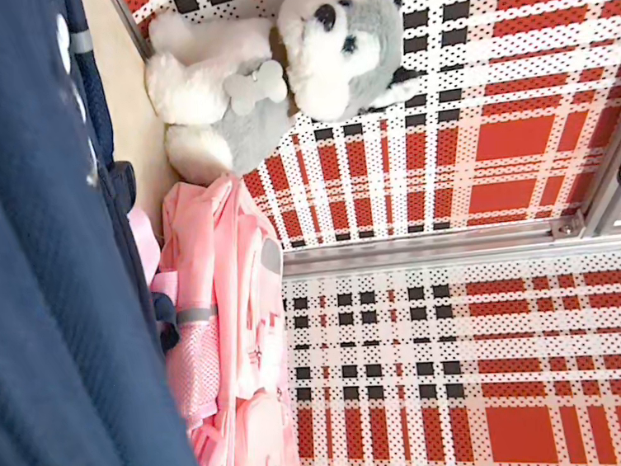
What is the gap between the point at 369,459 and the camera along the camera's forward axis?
0.824 metres

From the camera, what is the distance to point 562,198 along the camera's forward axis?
34.10 inches

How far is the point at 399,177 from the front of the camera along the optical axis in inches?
31.78

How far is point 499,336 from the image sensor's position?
2.900 feet

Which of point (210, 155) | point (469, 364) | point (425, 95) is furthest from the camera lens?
point (469, 364)

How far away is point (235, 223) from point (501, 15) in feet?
1.043

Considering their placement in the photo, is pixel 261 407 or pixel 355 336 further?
pixel 355 336

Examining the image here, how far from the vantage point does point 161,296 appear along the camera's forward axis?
406 mm

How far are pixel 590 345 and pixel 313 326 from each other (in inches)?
13.74

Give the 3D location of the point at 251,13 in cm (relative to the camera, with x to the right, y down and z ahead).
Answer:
(-6.1, -19.8, 56.7)

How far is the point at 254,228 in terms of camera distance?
49.5cm

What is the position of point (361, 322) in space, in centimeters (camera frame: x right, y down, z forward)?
(6.9, 13.1, 91.0)

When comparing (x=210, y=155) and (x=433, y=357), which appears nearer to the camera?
(x=210, y=155)

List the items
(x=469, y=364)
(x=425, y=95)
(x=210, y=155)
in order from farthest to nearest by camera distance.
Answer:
(x=469, y=364)
(x=425, y=95)
(x=210, y=155)

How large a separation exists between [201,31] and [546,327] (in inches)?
24.07

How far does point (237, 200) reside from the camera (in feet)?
1.552

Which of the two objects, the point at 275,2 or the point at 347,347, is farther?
the point at 347,347

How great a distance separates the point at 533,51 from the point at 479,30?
6.3cm

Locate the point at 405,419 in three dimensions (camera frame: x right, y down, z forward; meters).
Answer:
(0.123, 0.248, 0.845)

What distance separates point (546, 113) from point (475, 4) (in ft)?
0.610

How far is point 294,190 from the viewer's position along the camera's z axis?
2.694ft

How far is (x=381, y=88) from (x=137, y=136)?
0.210 m

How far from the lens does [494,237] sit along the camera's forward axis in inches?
36.34
